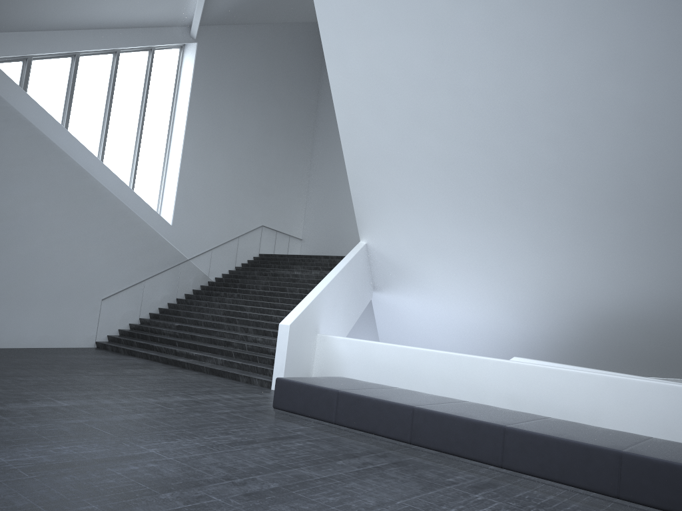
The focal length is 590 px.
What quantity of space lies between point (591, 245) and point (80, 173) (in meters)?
12.0

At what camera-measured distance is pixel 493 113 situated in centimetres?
1079

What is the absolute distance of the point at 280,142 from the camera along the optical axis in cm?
2370

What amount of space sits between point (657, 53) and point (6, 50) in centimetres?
1260

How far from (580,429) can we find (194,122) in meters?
15.4

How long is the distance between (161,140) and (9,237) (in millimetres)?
6313

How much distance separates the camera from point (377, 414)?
728 cm

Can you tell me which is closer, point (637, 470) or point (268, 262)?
point (637, 470)

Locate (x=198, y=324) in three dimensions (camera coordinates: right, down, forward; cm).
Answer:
(-385, 186, 1591)

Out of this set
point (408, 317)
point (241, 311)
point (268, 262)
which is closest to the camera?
point (241, 311)

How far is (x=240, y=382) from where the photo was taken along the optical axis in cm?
1184

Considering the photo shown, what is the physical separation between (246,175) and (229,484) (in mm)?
17438

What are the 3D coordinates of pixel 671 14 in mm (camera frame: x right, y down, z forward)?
(4340, -3160, 7752)

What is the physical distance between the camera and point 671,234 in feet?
33.0

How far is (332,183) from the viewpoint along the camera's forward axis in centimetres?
2527

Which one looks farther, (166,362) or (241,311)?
(241,311)

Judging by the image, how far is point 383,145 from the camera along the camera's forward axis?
13491mm

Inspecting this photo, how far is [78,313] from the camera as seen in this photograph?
15.0 m

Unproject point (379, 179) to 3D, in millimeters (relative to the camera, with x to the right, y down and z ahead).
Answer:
(954, -1868, 14466)

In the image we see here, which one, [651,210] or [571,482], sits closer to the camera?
[571,482]

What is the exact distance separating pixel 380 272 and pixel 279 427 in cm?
1026

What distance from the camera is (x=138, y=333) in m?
15.7

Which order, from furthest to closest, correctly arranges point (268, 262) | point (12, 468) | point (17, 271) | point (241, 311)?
1. point (268, 262)
2. point (241, 311)
3. point (17, 271)
4. point (12, 468)
